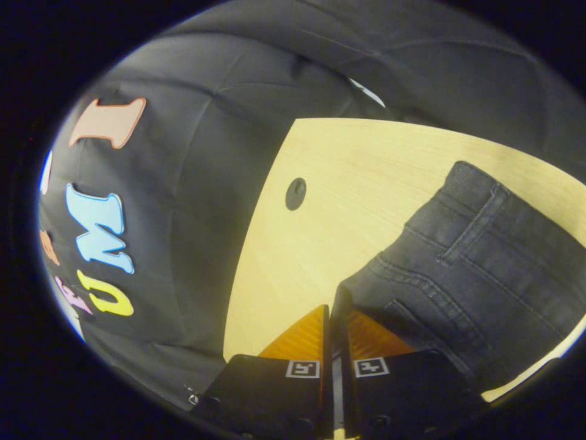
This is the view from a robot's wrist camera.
the point at column 344, row 91 distance from viewpoint ... 46 centimeters
the point at column 301, row 355 depth ... 8 centimeters
the point at column 166, row 258 or the point at column 277, row 215 in front ... The point at column 277, row 215
the point at column 414, row 89 depth (from camera) ... 29 centimeters
range to the point at column 293, row 227 ... 31 centimeters
